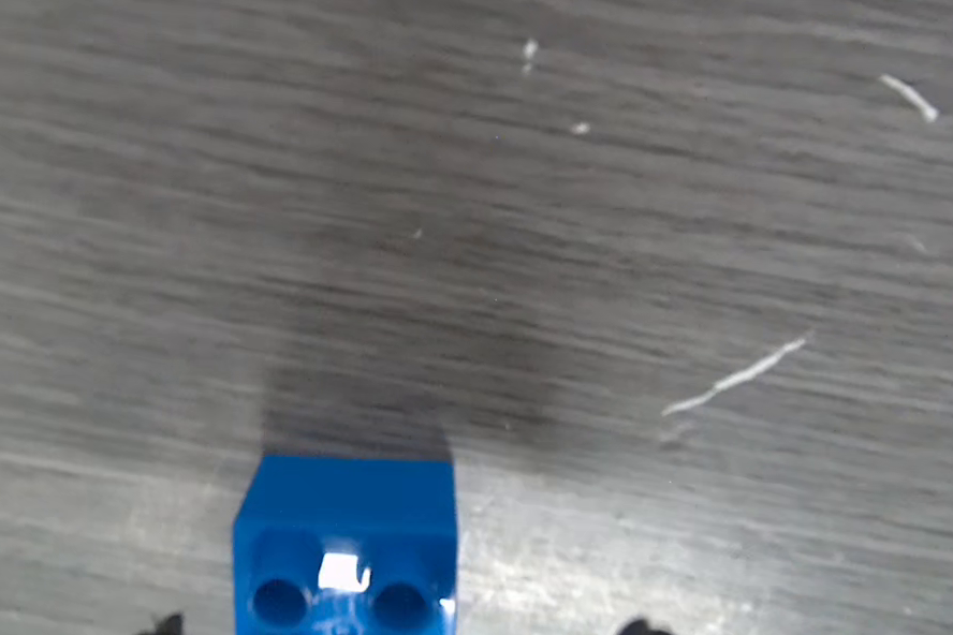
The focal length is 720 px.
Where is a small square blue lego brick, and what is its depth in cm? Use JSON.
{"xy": [342, 532], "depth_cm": 9.8}
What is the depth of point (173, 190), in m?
0.11
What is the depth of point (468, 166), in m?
0.10
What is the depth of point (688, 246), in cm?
10.7
